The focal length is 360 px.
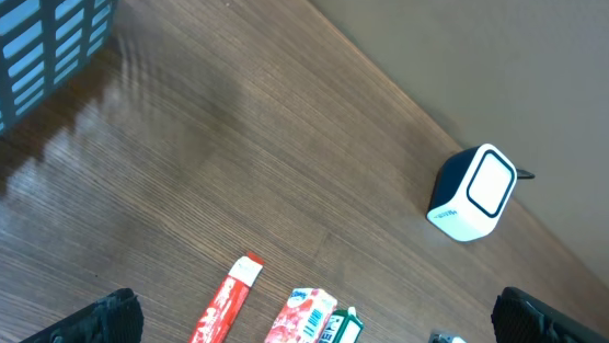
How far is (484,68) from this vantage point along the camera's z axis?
0.488m

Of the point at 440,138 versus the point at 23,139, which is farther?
the point at 440,138

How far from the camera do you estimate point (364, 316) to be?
0.417 m

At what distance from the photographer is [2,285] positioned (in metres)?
0.271

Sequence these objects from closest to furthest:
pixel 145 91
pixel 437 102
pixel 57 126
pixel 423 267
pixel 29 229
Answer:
pixel 29 229
pixel 57 126
pixel 145 91
pixel 423 267
pixel 437 102

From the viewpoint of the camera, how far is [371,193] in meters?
0.478

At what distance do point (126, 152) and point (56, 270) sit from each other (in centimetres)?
11.4

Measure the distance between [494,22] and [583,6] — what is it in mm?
90

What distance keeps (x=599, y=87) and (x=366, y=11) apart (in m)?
0.319

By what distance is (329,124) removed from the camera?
475 mm

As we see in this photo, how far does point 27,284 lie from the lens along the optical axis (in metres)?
0.278

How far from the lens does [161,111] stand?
36.9 cm

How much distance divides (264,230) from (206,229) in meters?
0.062

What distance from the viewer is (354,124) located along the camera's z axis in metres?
0.498

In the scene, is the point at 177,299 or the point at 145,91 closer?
the point at 177,299

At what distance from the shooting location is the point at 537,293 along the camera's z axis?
0.605 metres

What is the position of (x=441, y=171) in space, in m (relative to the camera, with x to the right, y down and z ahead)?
(0.215, 0.000, 0.547)

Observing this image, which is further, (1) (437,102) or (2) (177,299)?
(1) (437,102)

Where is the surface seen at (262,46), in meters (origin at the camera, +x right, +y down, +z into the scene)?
(-0.053, -0.158, 0.457)

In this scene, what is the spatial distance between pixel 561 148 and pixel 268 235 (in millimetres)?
468

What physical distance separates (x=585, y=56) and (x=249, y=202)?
1.441 feet

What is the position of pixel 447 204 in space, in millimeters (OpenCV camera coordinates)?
(197, 46, 482)

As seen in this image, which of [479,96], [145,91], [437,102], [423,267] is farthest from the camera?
[437,102]
